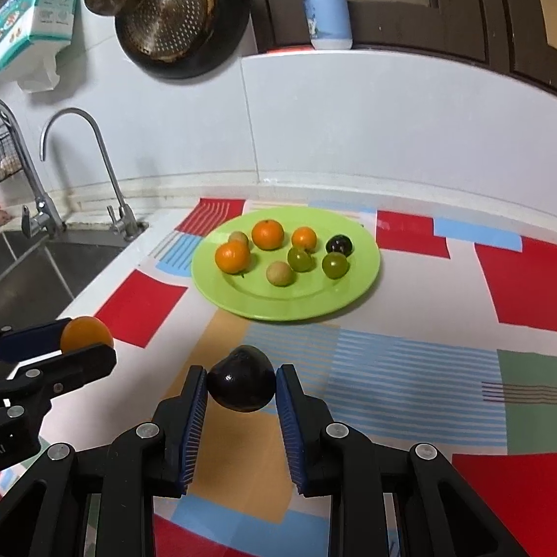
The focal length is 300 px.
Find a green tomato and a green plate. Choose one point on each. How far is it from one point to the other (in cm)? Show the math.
Green tomato: at (335, 263), depth ≈ 30.0 cm
Green plate: at (246, 294), depth ≈ 30.8 cm
Difference across the image ≈ 9.8 cm
Depth difference = 30.8 - 30.0 = 0.8 cm
Total distance = √(difference across the image² + depth difference²) = √(9.8² + 0.8²) = 9.8 cm
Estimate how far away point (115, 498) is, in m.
0.051
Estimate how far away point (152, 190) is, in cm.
53.2
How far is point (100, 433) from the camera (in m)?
0.217
